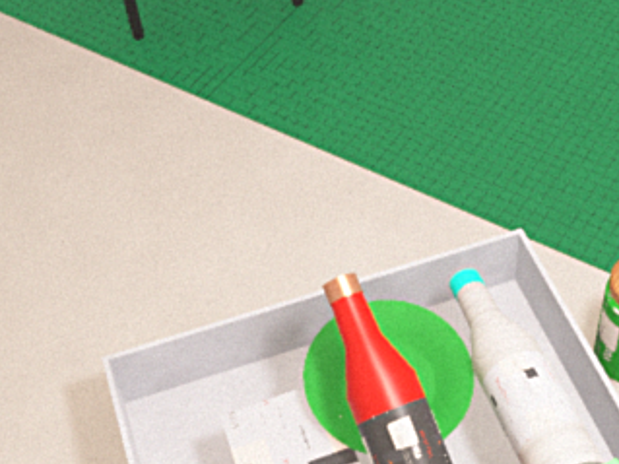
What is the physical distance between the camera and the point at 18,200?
1264mm

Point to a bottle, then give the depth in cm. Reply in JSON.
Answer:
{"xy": [398, 431], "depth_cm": 89.8}

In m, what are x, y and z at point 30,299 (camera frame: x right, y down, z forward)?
(-0.274, 0.067, 1.176)

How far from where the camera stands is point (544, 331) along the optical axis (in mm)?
1093

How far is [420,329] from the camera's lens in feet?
3.35

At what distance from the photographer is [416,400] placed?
910 mm

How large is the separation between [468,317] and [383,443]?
16.6 centimetres

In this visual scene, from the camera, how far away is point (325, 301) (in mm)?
1067

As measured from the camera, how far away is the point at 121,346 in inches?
44.51

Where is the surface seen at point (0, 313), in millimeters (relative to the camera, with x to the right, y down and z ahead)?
(-300, 80, 1168)

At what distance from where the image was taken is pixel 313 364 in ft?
3.28

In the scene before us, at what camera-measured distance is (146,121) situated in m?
1.33
